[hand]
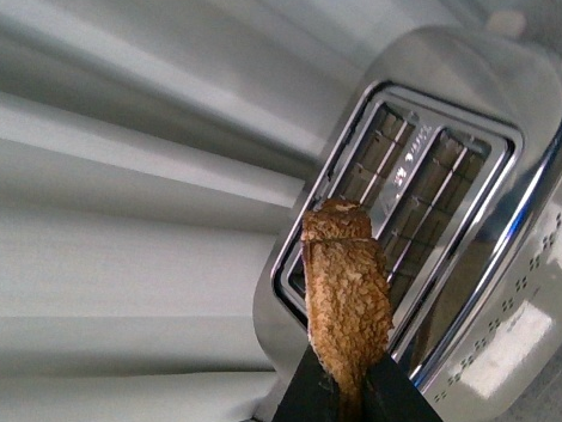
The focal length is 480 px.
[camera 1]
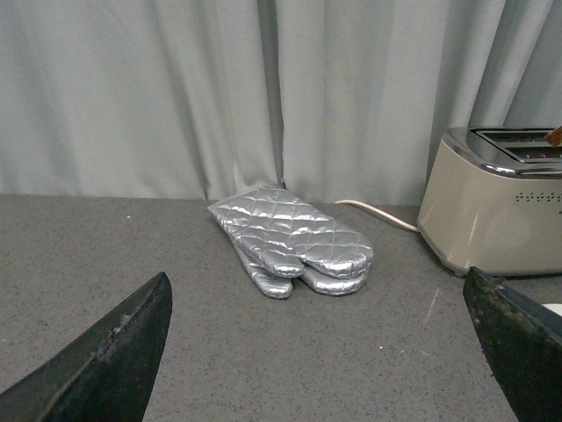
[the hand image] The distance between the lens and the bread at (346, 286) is 8.4 centimetres.
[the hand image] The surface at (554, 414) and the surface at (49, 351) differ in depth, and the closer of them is the surface at (554, 414).
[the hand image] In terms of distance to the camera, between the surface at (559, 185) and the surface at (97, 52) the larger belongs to the surface at (97, 52).
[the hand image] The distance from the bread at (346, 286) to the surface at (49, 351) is 44.8 centimetres.
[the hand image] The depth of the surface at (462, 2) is 47.2 centimetres.
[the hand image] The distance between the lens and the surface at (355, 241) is 9.0 centimetres.
